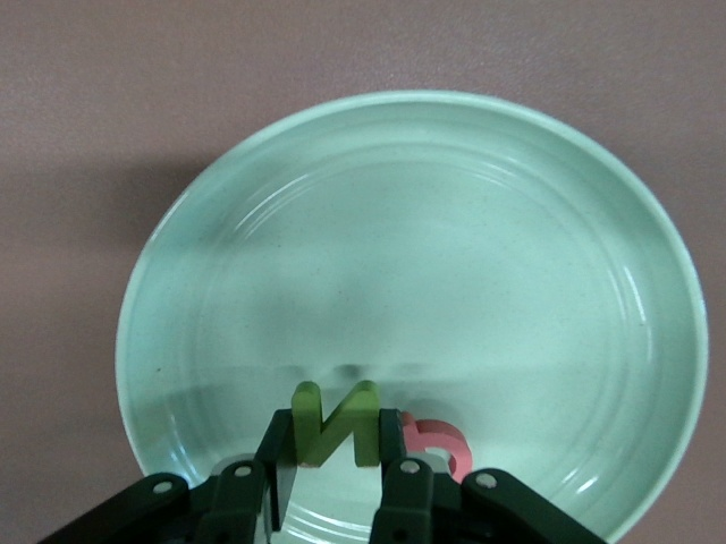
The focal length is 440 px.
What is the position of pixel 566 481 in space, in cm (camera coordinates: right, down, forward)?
(8.1, 8.4, 17.6)

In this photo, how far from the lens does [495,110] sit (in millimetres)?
123

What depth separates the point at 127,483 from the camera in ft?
0.615

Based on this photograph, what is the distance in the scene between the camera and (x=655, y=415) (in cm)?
15.8

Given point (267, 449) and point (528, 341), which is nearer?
point (267, 449)

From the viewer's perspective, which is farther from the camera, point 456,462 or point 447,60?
point 456,462

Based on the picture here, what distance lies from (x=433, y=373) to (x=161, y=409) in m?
0.102

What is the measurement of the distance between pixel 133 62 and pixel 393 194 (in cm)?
9.6

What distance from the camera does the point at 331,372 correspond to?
0.558 ft

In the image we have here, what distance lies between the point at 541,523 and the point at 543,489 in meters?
0.099

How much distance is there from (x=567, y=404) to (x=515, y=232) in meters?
0.073

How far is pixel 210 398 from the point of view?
171 mm

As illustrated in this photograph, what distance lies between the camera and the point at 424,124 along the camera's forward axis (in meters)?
0.133

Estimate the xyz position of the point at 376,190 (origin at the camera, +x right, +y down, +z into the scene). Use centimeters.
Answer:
(0.4, -2.8, 15.1)

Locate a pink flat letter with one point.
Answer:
(439, 445)

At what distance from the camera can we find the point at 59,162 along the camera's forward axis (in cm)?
15.2

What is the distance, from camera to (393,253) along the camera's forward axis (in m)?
0.157

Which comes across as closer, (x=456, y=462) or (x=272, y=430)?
(x=272, y=430)
